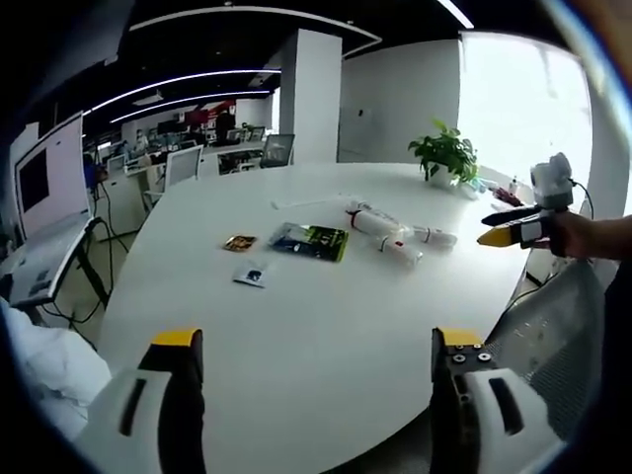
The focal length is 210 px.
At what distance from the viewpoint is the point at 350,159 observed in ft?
12.083

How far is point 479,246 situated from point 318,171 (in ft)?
2.697

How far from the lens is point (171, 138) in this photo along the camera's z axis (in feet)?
11.892

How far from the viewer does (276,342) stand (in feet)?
0.777

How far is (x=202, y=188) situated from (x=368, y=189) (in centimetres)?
71.4

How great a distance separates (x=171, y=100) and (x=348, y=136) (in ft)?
16.216

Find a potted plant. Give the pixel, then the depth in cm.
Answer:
(446, 153), 83.9 cm

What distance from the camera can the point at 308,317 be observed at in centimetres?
27.6

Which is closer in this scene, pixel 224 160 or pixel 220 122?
pixel 224 160

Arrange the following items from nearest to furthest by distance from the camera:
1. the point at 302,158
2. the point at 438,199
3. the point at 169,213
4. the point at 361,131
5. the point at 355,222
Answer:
the point at 355,222 → the point at 169,213 → the point at 438,199 → the point at 302,158 → the point at 361,131

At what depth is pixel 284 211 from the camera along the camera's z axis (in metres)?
0.583

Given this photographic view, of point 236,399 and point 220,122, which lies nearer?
point 236,399

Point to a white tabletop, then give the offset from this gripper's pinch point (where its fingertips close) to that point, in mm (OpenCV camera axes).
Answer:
(296, 326), offset (-29, 70, 137)

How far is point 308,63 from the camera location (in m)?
2.181

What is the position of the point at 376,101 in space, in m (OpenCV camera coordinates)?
(0.920, -2.207, 2.768)

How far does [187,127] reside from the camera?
3534 millimetres

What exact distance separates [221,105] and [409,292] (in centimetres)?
643.8

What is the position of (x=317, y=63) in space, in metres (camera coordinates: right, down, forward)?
(-0.037, -2.499, 2.227)

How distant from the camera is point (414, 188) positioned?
2.883 ft
